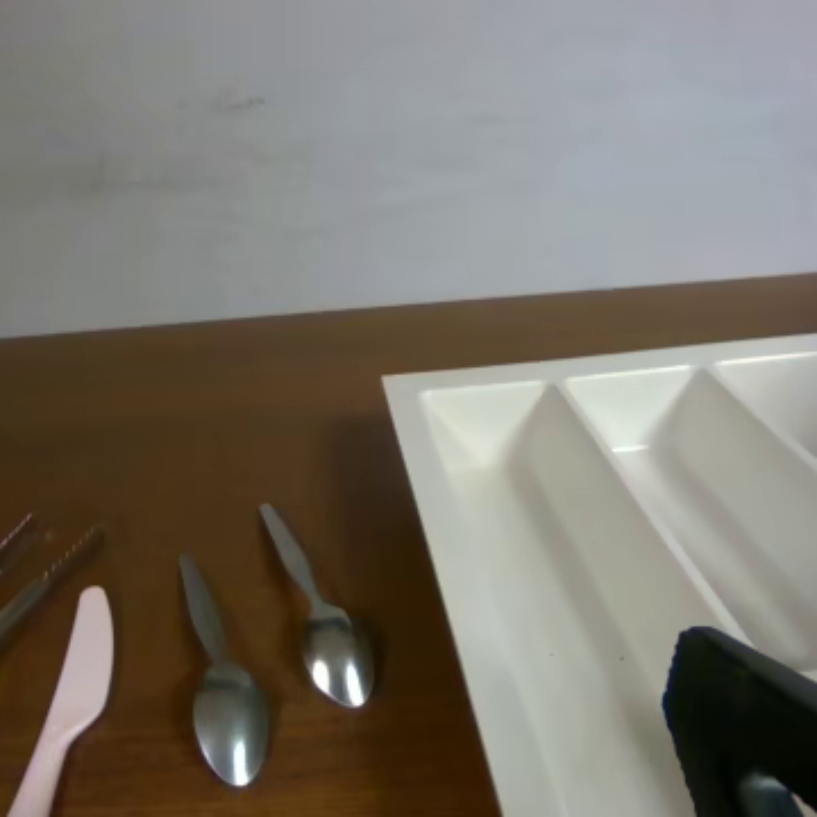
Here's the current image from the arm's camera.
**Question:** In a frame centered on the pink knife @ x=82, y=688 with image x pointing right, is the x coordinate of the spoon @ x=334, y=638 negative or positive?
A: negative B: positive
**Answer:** B

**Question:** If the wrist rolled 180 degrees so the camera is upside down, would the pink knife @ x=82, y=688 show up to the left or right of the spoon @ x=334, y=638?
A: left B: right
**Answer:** B

